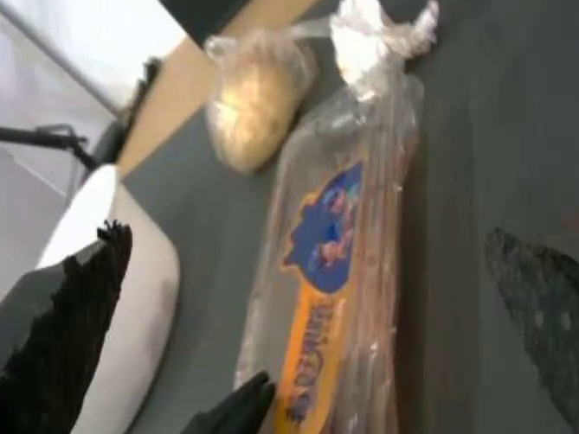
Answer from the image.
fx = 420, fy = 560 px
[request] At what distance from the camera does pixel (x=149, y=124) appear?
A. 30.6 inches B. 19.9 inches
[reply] A. 30.6 inches
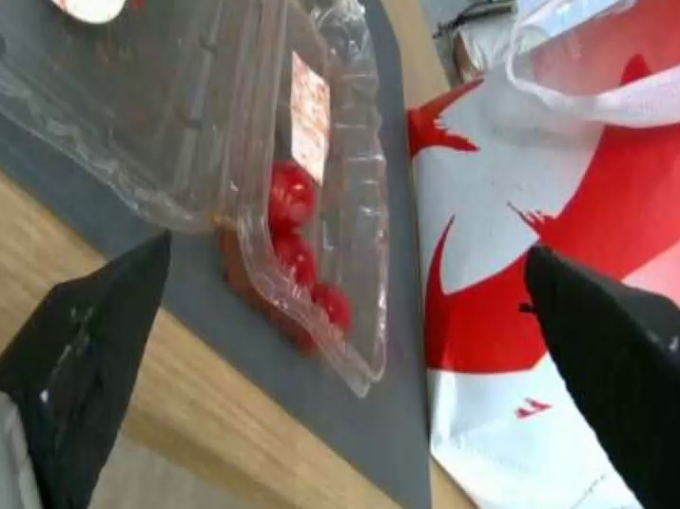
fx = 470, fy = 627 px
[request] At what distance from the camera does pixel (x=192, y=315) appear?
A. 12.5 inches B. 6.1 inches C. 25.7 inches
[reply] B. 6.1 inches
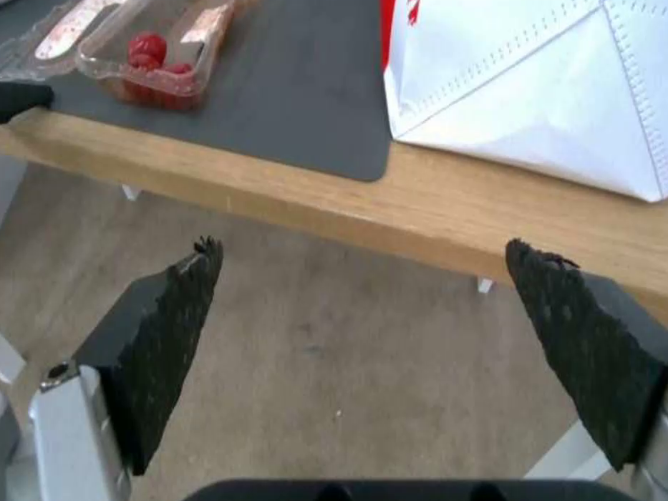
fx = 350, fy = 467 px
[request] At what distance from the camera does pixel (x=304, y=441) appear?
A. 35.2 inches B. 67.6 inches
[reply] A. 35.2 inches
